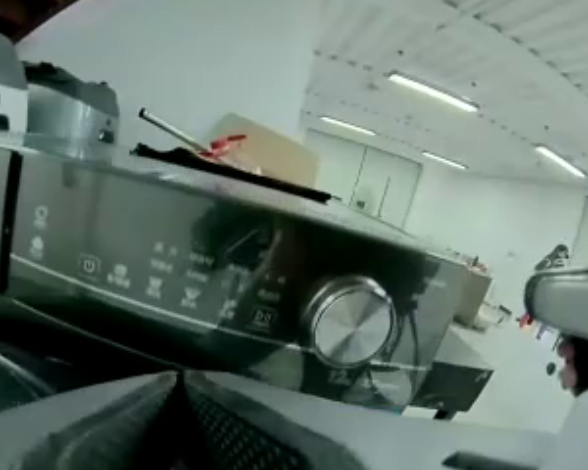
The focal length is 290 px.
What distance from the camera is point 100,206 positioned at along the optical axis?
0.583 ft

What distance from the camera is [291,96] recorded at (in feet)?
5.952

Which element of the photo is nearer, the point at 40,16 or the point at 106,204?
the point at 106,204

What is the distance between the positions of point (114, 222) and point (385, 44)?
3.839 metres

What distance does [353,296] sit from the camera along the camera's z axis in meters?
0.210

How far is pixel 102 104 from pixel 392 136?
611.6 cm

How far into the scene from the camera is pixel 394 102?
4.836m

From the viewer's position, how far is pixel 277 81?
5.513ft

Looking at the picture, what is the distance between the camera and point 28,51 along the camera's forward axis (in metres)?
1.104

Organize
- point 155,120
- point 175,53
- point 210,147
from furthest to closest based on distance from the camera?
point 175,53 → point 210,147 → point 155,120

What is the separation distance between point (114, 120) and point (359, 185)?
563.1cm

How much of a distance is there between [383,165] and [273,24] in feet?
16.859

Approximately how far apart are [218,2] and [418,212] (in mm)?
5923

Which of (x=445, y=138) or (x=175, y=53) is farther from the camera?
(x=445, y=138)

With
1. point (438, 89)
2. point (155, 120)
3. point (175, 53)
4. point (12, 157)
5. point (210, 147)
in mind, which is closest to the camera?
point (12, 157)

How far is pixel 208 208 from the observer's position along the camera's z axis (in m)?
0.194

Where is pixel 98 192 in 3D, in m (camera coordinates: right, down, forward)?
(-0.135, -0.031, 0.176)

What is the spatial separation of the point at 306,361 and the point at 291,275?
0.073 metres

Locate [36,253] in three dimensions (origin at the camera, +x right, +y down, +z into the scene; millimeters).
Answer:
(-198, 17, 172)

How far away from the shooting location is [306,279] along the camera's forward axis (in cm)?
21.6

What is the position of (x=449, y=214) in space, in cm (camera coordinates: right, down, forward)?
(333.5, -41.1, 653.5)

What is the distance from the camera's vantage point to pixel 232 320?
0.210m

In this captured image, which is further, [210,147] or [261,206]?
[210,147]
